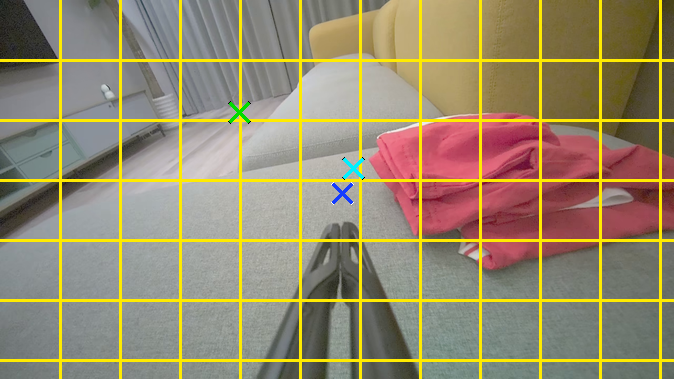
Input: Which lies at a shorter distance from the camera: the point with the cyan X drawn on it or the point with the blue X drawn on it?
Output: point with the blue X drawn on it
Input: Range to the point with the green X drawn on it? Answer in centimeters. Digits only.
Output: 311.5
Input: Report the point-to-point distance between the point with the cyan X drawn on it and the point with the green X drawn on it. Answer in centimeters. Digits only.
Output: 319.7
